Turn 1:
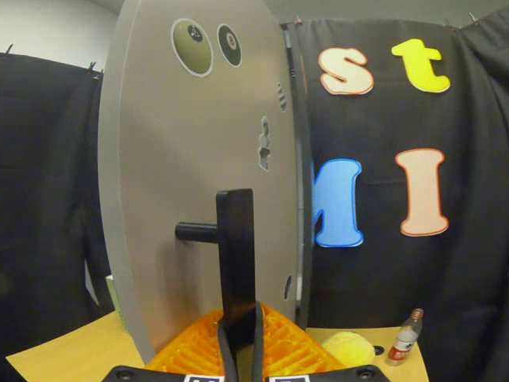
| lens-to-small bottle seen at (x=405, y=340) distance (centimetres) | 45 |
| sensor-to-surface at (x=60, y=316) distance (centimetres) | 69 |
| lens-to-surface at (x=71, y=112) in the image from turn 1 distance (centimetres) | 84 |
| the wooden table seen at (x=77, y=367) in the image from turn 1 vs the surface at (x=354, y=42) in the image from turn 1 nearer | wooden table seen at (x=77, y=367) in the image from turn 1 |
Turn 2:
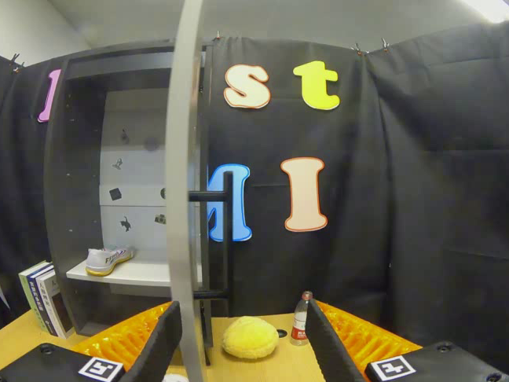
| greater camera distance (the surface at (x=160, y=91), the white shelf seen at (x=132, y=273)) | surface at (x=160, y=91) |
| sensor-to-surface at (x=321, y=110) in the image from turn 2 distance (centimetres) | 93 |
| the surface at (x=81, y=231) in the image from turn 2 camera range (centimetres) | 59 |
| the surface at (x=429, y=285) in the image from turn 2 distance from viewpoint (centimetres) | 69 |
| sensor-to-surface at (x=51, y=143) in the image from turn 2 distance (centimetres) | 44 |
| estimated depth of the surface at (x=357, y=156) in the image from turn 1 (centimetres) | 75 |
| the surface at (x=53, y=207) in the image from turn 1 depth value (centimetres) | 77 |
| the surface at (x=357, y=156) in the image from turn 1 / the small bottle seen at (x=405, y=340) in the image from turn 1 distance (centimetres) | 62 |
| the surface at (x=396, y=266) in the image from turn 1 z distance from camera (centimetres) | 70 |
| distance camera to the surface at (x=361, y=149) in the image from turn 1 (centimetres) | 75 |
